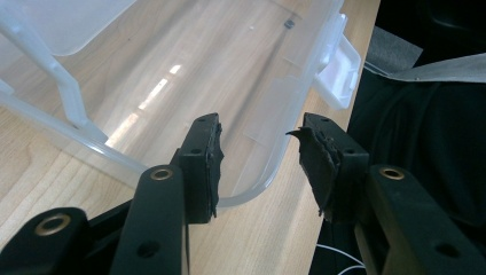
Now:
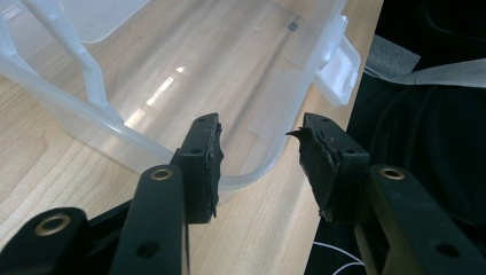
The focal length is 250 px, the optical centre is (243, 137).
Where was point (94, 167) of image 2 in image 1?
[83, 181]
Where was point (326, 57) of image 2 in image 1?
[324, 60]
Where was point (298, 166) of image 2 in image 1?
[298, 169]
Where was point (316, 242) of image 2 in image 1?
[319, 244]
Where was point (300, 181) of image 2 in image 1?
[300, 188]
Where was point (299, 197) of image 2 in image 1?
[299, 205]
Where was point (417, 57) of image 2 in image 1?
[419, 51]
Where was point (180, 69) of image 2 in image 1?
[174, 70]
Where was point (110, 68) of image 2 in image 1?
[98, 73]
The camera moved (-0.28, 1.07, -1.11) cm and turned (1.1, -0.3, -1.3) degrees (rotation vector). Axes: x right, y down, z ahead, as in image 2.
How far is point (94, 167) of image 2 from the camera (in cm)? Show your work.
In image 1: (83, 181)
Lens distortion: small
Corrected for the turn = (83, 181) rotated by (-1.1, 0.3, 1.3) degrees = (83, 182)
Shift in y = 182 - 167 = 15 px
Pixels from centre = 182 - 137 = 45 px
Depth = (focal length · move down - pixels from centre · move ahead) / shift = (250 · 1.07 - 45 · (-1.11)) / 15 = (267.5 - (-49.95)) / 15 = 317.45 / 15 = 21.2 cm
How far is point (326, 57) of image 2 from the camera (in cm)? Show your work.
In image 1: (324, 60)
Lens distortion: small
Corrected for the turn = (324, 60) rotated by (-1.1, 0.3, 1.3) degrees = (327, 67)
Shift in y = 67 - 57 = 10 px
Pixels from centre = 67 - 137 = -70 px
Depth = (focal length · move down - pixels from centre · move ahead) / shift = (250 · 1.07 - (-70) · (-1.11)) / 10 = (267.5 - 77.7) / 10 = 189.8 / 10 = 19.0 cm
